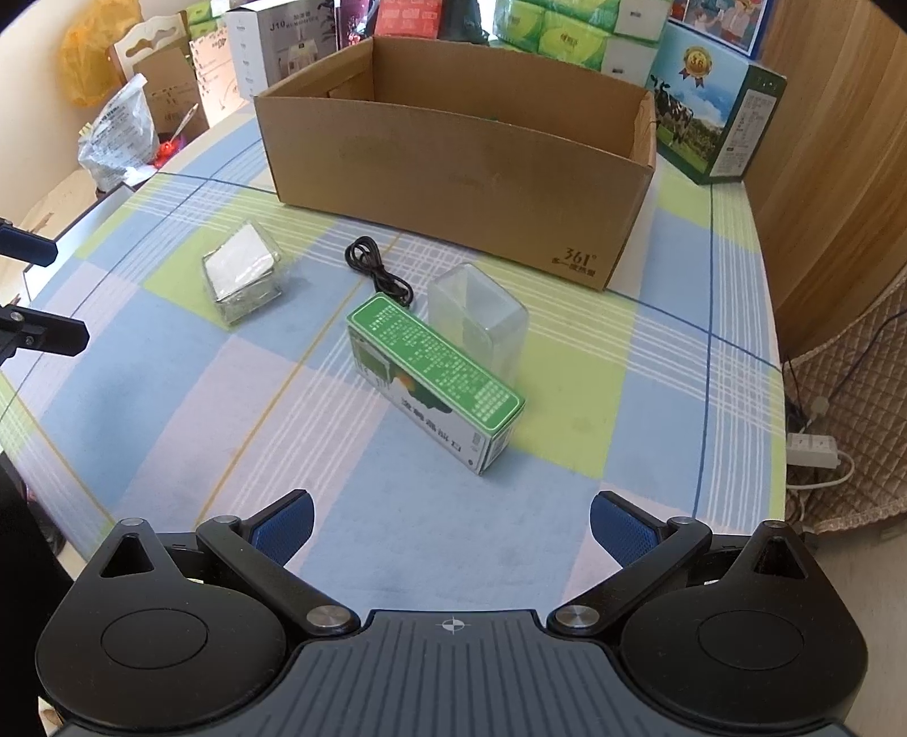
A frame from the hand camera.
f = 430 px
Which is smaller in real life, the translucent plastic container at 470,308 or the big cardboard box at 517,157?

translucent plastic container

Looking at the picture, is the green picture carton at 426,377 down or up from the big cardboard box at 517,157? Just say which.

down

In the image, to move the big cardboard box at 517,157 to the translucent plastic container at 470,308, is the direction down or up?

down

